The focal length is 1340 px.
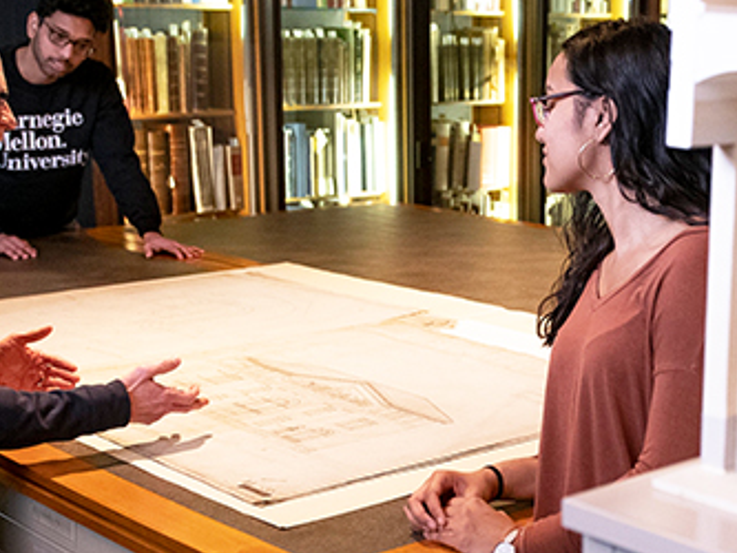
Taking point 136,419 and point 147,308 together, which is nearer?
point 136,419

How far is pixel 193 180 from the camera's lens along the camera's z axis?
6.01m

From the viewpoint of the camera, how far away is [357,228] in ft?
13.9

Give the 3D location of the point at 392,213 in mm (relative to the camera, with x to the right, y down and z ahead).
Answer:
(88, -210, 4591)

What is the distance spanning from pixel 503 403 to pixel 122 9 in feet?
13.0

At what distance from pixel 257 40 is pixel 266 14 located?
4.6 inches

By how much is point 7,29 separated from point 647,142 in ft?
13.6

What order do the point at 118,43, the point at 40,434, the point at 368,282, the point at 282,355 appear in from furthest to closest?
the point at 118,43 → the point at 368,282 → the point at 282,355 → the point at 40,434

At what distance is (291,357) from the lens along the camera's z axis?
2.60 meters

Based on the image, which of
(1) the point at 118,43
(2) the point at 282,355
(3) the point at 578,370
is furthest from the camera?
(1) the point at 118,43

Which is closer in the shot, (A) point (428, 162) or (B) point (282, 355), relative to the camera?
(B) point (282, 355)

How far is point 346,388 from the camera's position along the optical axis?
237 cm

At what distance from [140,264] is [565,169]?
2.12m

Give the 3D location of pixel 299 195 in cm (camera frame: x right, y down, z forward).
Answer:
(-30, -36, 628)

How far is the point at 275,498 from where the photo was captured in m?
1.85

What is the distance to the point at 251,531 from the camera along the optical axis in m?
1.75

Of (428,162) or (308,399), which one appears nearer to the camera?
(308,399)

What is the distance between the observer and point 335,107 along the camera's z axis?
6307 millimetres

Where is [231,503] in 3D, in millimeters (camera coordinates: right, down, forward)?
(-181, 307, 1850)

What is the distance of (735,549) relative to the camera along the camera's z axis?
107 cm

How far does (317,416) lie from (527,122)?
4686 mm

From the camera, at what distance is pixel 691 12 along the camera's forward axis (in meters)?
1.19

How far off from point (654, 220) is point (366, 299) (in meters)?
1.50
